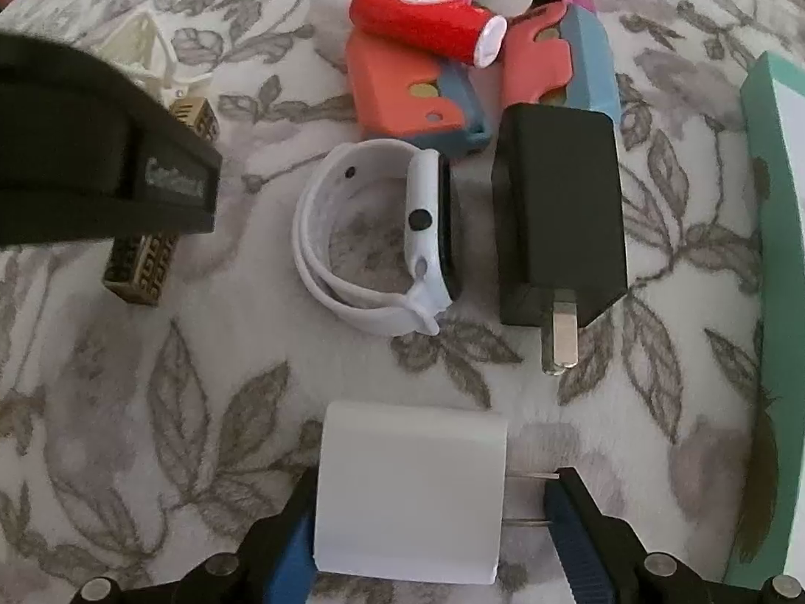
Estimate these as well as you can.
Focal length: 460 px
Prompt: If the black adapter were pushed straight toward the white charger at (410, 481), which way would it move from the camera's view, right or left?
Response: left

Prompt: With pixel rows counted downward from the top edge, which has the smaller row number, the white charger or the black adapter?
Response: the black adapter

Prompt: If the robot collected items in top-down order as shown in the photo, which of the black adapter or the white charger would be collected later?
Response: the white charger

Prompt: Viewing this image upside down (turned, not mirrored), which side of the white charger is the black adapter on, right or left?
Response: left

